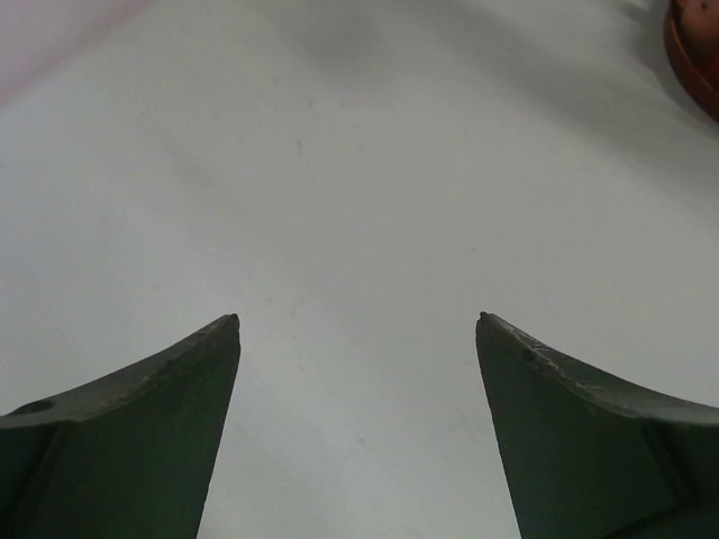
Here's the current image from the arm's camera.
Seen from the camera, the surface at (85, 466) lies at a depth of 6.7 cm.
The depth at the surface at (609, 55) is 43.2 cm.
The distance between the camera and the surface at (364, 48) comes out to 45.8 cm.
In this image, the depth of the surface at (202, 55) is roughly 47.1 cm.
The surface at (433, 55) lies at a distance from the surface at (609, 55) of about 17.4 cm.
